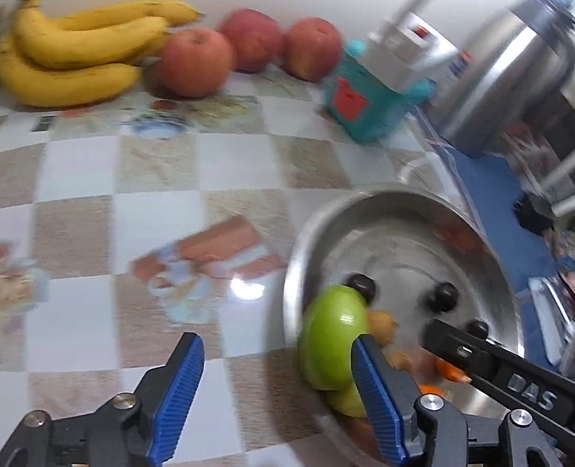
more distant: the spot at (99, 447) or the spot at (112, 239): spot at (112, 239)
lens-to-spot at (460, 16) distance (meters): 0.391
the spot at (250, 90) vs the spot at (498, 428) farther: spot at (250, 90)
estimated depth of the spot at (486, 125) (meters): 0.365
